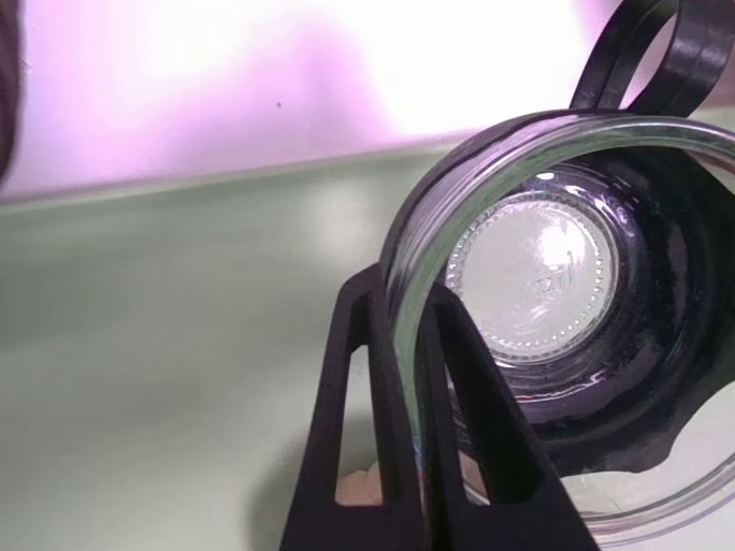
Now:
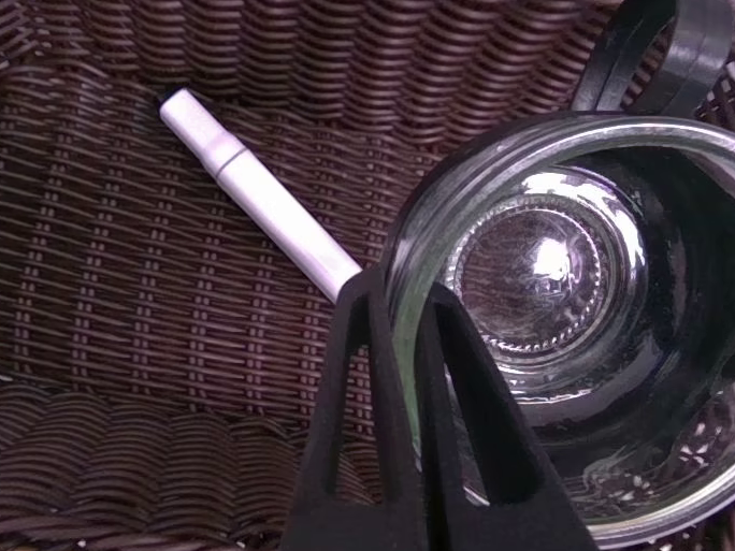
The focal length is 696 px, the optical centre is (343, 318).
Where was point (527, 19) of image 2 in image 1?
out of view
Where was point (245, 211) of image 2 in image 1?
out of view
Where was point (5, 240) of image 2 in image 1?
out of view
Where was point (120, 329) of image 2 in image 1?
out of view
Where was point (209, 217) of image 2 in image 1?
out of view
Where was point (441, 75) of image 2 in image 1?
out of view
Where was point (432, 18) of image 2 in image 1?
out of view
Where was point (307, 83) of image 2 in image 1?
out of view
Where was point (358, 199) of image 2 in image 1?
out of view
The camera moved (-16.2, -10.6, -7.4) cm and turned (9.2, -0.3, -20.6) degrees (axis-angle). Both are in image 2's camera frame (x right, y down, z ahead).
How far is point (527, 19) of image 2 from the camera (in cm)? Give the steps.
Match in image 1: out of view, so can't triangulate
Estimated depth ≈ 22.2 cm
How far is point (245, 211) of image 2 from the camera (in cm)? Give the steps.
Match in image 1: out of view, so can't triangulate
Estimated depth ≈ 26.5 cm
